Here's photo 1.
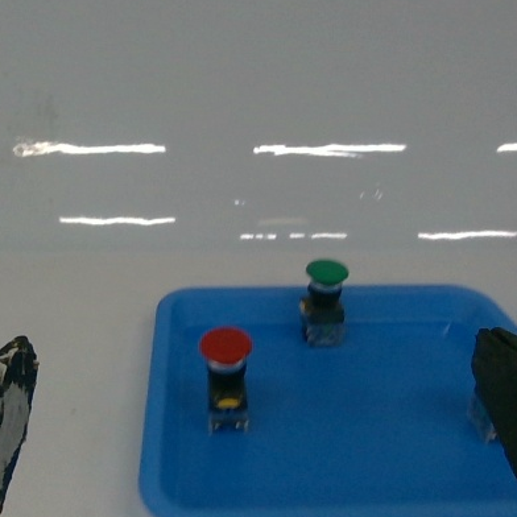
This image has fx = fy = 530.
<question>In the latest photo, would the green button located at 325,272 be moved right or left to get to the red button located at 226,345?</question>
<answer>Left.</answer>
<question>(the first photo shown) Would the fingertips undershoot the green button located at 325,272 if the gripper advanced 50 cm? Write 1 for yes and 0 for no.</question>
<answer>0</answer>
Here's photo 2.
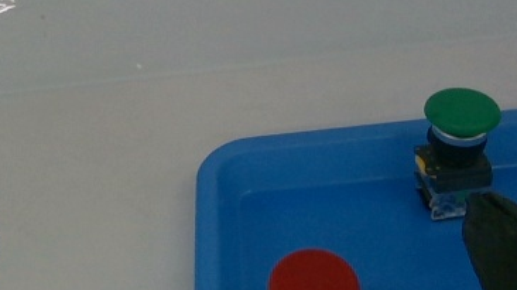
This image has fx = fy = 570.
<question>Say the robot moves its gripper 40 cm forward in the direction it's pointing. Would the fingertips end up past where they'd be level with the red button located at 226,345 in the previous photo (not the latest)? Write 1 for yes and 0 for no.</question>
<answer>1</answer>
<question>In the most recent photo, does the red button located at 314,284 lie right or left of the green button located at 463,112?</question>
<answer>Left.</answer>
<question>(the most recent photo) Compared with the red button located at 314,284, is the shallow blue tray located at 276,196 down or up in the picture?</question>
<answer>Up.</answer>
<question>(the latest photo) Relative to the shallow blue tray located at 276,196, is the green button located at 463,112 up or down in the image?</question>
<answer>Up.</answer>
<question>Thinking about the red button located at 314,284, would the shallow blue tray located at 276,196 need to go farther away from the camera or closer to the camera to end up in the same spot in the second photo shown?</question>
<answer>Closer.</answer>
